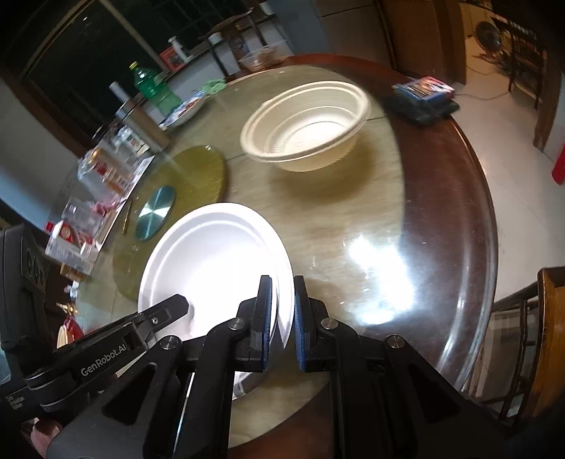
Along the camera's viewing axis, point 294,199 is 26.0 cm out.
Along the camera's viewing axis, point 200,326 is 15.1 cm out.
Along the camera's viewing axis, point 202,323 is 15.1 cm out.
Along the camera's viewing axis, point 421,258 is 16.5 cm out.
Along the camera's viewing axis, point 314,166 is 20.3 cm out.
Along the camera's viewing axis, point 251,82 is 53.1 cm out.
